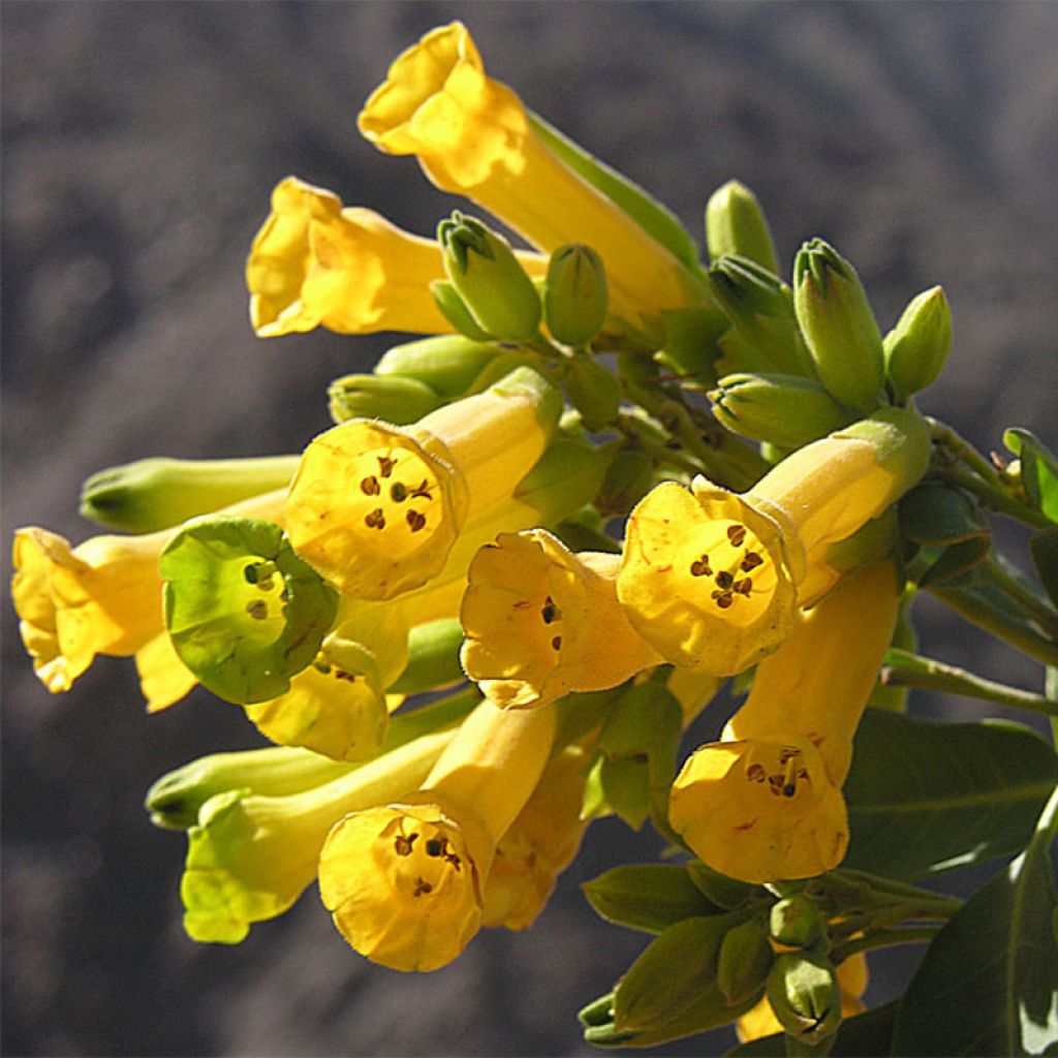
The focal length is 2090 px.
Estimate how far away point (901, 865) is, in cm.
20.9
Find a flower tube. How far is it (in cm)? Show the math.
Location: (515, 168)
Edge pixels: (391, 67), (686, 305)
Span in pixels = √((686 - 391)² + (305 - 67)²) = 379 px
Actual span ≈ 3.8 cm
Distance = focal length · actual span / span in pixels = 2090 · 3.8 / 379 = 21.0 cm
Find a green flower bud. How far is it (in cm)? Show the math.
Location: (178, 490)
Edge pixels: (81, 504), (297, 469)
Span in pixels = √((297 - 81)² + (504 - 469)²) = 219 px
Actual span ≈ 2.1 cm
Distance = focal length · actual span / span in pixels = 2090 · 2.1 / 219 = 20.0 cm
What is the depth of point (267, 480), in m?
0.20
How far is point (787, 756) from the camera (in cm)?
17.3
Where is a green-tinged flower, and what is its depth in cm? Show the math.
Location: (757, 541)
Edge pixels: (636, 628), (923, 426)
Span in pixels = √((923 - 636)² + (628 - 426)²) = 351 px
Actual span ≈ 2.7 cm
Distance = focal length · actual span / span in pixels = 2090 · 2.7 / 351 = 16.1 cm
